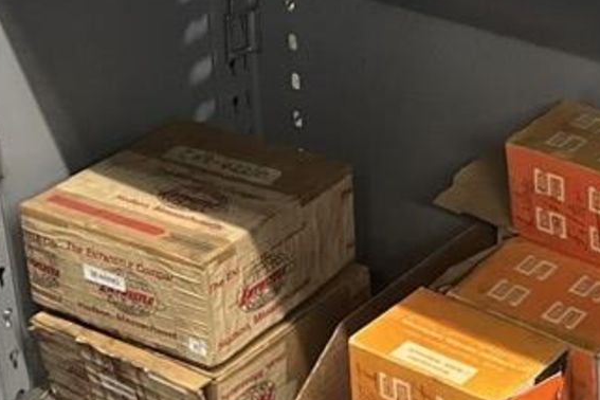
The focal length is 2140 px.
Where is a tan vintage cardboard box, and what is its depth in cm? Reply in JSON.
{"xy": [191, 392], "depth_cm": 173.6}
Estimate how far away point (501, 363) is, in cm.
157.3
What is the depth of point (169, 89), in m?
1.963
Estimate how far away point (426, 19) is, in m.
1.888
